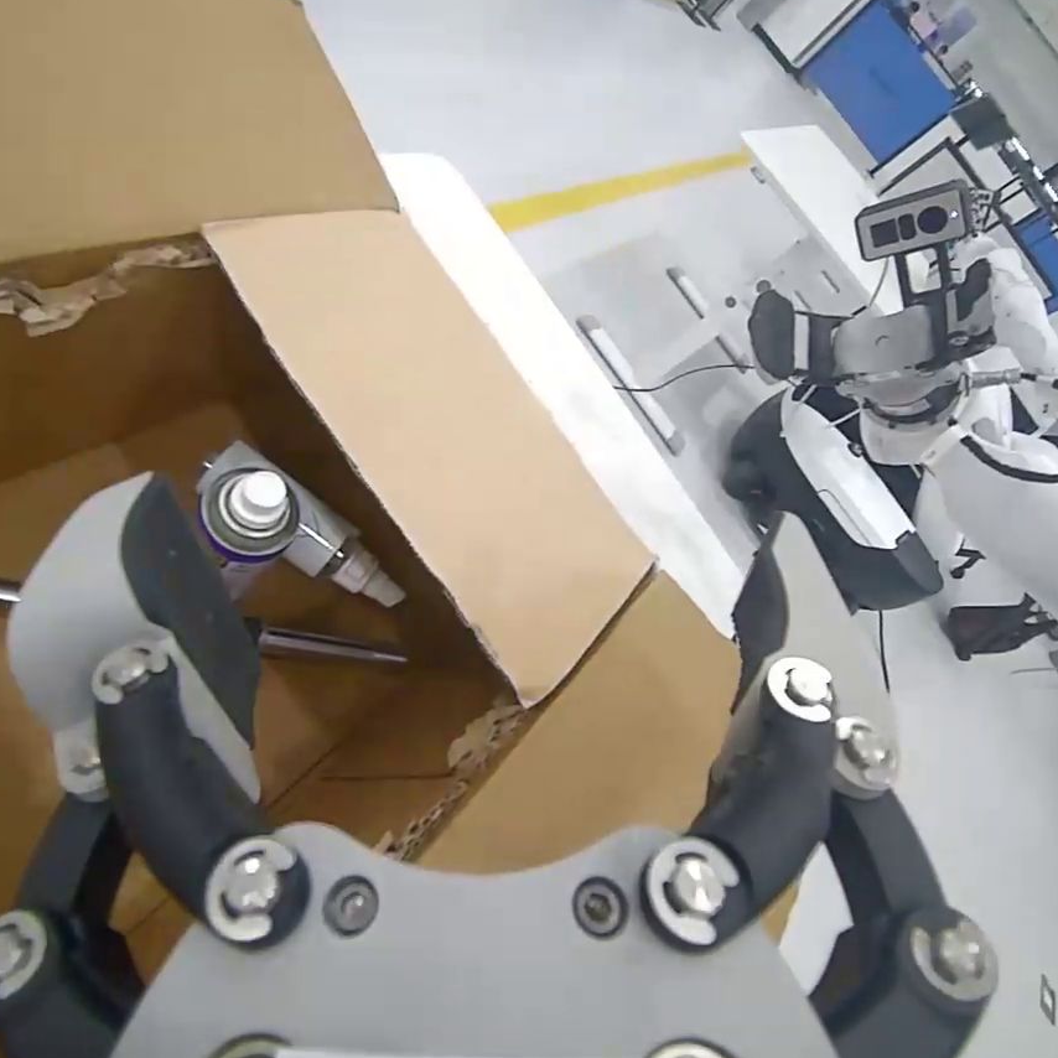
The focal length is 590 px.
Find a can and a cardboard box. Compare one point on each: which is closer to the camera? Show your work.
Can: pixel (245, 509), depth ≈ 25.3 cm
Cardboard box: pixel (14, 232), depth ≈ 18.8 cm
Comparison: 18.8 < 25.3
Closer to the camera: cardboard box
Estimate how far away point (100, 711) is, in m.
0.074
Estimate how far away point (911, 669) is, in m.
2.006
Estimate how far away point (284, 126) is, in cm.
27.0
